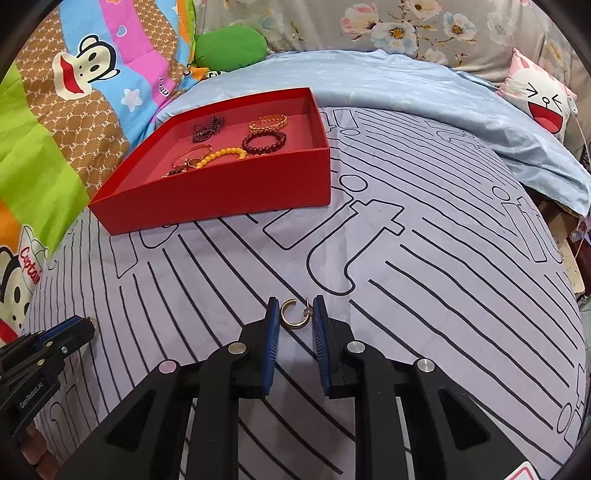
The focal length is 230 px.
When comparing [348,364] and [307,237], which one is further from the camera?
[307,237]

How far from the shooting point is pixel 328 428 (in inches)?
3.40

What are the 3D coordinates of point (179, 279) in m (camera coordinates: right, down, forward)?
(-0.086, 0.023, 0.152)

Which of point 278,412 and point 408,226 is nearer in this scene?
point 278,412

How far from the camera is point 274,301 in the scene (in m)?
0.115

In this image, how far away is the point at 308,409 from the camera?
94mm

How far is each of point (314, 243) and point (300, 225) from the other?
0.069 ft

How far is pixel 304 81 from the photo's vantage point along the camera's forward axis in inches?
14.99

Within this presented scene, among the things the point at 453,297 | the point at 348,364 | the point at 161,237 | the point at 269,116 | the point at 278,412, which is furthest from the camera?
the point at 269,116

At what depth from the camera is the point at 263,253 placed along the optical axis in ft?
0.519

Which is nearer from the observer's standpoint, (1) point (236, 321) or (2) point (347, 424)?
(2) point (347, 424)

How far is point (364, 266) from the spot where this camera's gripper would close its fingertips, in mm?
51

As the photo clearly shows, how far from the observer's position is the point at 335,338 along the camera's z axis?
8.6cm

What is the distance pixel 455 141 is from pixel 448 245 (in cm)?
22.3

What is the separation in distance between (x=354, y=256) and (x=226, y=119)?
31.7cm

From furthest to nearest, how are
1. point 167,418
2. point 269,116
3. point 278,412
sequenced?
point 269,116 > point 278,412 > point 167,418

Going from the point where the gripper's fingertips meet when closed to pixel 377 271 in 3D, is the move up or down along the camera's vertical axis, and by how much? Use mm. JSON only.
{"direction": "up", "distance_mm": 22}

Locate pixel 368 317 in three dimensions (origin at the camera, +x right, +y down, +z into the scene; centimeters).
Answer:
(4.1, 3.9, 12.1)

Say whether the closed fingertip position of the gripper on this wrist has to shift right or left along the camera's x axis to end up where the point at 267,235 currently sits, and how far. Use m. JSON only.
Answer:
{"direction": "left", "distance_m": 0.022}

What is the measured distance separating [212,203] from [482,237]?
0.723ft

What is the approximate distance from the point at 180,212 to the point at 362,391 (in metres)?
0.183

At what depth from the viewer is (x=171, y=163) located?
0.279m

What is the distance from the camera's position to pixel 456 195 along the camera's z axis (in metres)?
0.174

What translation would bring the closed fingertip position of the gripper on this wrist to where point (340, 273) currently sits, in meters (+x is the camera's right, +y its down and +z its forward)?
(0.027, -0.021, 0.012)

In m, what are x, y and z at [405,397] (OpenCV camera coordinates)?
(0.040, 0.054, 0.064)

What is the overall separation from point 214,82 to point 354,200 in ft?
2.199

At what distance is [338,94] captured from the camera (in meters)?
0.324
